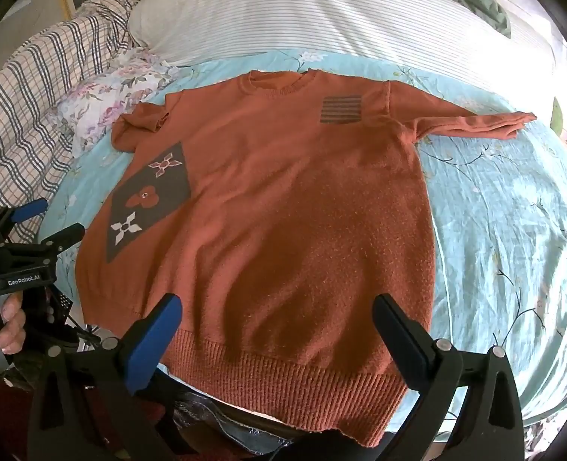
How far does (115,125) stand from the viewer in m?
0.435

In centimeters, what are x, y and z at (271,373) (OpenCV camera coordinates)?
(-0.8, 11.2, 15.6)

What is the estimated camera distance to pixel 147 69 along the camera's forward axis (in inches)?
21.14

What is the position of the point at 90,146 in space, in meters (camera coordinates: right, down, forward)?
(-0.572, -0.250, 0.471)

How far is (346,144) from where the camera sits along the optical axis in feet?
0.943

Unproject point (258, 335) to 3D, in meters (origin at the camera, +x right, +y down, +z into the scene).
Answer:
(-0.020, 0.086, 0.176)

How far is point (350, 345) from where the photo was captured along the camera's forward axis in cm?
15.3

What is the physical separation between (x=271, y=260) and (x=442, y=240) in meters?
0.174

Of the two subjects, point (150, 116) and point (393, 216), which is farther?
point (150, 116)

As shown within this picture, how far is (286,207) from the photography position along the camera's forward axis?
0.805 ft

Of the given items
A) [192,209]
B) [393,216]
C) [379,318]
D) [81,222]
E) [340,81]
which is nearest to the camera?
[379,318]

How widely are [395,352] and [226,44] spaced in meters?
0.771

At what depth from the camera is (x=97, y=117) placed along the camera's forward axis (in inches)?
18.02

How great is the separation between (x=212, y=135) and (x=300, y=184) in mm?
174

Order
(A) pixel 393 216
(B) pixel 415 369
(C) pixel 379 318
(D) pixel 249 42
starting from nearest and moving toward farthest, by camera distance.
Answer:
(B) pixel 415 369
(C) pixel 379 318
(A) pixel 393 216
(D) pixel 249 42

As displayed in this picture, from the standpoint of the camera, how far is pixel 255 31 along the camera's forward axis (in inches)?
18.07

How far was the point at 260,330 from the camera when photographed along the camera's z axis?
0.178 meters

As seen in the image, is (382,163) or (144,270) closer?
(144,270)

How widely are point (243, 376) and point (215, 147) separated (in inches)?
11.48

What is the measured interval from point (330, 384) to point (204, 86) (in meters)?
0.597

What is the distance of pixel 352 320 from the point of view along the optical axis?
0.163 meters

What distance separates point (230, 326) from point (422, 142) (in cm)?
34.2

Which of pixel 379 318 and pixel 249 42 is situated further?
pixel 249 42
